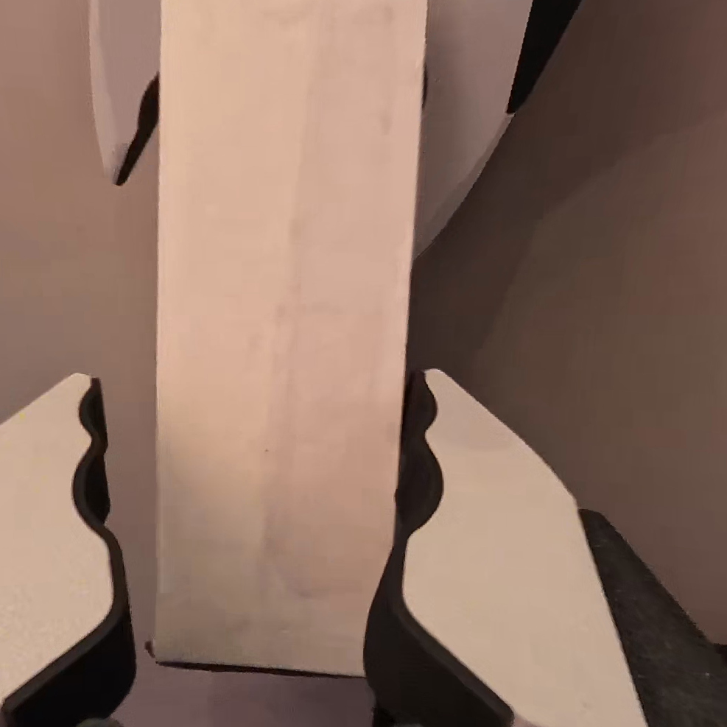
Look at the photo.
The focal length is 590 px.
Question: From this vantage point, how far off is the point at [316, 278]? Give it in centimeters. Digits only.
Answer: 12

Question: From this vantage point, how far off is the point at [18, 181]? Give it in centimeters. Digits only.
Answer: 22

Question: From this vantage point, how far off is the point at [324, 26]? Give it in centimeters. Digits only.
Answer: 12

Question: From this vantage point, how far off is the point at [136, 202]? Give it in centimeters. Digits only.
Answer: 22

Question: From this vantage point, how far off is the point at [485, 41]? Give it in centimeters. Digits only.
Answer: 15

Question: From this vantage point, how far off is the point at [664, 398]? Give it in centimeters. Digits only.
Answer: 24

